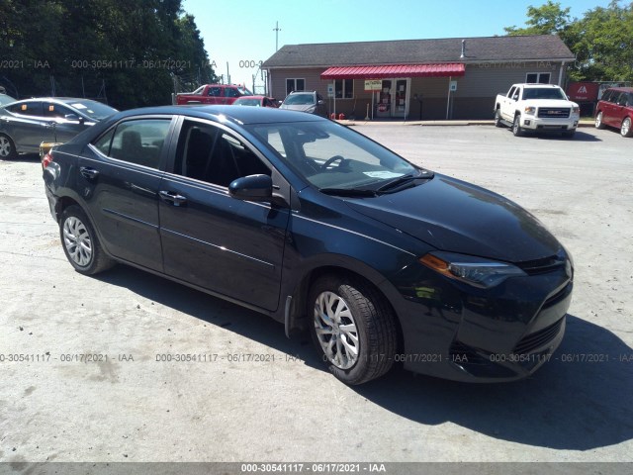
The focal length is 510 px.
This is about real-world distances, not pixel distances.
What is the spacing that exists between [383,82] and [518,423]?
99.5 feet

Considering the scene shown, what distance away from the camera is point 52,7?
2475 centimetres

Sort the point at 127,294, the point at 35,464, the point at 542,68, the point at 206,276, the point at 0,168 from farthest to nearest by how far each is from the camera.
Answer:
1. the point at 542,68
2. the point at 0,168
3. the point at 127,294
4. the point at 206,276
5. the point at 35,464

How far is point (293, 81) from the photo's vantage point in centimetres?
3322

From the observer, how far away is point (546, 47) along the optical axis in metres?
29.6

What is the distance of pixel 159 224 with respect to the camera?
13.8ft

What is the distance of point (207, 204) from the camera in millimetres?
3861

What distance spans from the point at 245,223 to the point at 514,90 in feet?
66.1

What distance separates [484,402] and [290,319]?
4.54 ft

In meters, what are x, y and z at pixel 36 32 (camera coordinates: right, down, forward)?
(-13.45, -9.84, 24.25)

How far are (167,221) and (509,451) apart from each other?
2.97 m

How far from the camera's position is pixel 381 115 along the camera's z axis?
103 feet

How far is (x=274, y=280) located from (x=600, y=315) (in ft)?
9.45

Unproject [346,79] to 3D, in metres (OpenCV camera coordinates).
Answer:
(1.91, -9.98, 32.00)

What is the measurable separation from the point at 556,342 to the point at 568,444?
2.27 feet

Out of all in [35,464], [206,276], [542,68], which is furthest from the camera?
[542,68]

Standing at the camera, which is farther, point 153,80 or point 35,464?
point 153,80

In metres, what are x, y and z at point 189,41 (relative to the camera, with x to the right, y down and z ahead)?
(-12.50, -19.32, 49.75)

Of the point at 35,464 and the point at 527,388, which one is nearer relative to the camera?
the point at 35,464

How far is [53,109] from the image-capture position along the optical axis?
1173 cm

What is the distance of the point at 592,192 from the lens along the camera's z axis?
30.2ft

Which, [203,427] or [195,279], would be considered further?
[195,279]

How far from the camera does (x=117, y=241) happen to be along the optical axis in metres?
4.67
